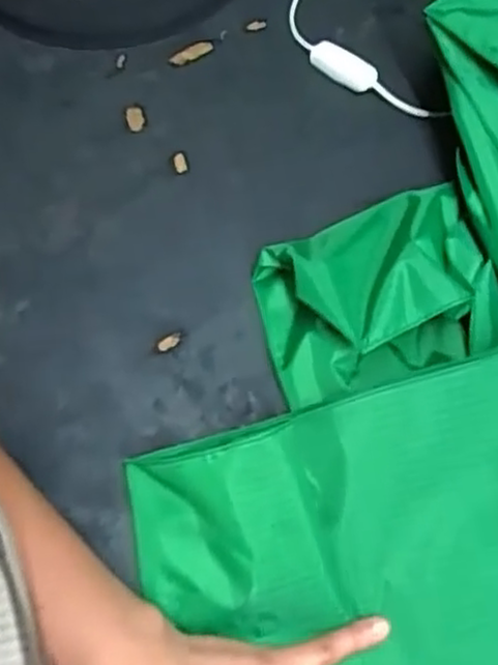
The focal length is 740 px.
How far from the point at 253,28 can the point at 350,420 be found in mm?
351

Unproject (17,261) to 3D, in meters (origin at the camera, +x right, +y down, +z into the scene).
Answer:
(-0.162, -0.052, 0.524)

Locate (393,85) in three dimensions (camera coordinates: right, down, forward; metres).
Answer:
(0.119, -0.202, 0.579)

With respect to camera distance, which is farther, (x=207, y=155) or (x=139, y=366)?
(x=207, y=155)

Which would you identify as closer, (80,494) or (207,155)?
(80,494)

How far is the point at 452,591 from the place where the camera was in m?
0.442

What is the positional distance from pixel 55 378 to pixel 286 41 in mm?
333

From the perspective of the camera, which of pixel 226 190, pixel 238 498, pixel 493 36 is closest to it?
pixel 238 498

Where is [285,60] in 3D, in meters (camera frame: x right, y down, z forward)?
(0.030, -0.229, 0.595)

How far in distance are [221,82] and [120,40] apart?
9.3 centimetres

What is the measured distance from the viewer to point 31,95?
1.944 ft

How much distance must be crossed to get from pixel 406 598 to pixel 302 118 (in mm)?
337

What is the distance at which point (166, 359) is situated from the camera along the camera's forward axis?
50.3cm

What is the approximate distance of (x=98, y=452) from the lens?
479 millimetres

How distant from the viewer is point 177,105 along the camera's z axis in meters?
0.582

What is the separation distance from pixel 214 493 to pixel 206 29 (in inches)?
15.06

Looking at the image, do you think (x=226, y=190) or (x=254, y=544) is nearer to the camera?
(x=254, y=544)

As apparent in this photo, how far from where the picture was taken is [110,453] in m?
0.477

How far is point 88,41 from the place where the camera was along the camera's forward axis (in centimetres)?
59.7

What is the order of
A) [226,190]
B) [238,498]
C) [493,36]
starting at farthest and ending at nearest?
1. [226,190]
2. [493,36]
3. [238,498]

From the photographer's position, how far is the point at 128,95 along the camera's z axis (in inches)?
23.13

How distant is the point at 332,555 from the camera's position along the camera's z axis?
449 mm

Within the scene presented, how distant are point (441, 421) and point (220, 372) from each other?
0.146m
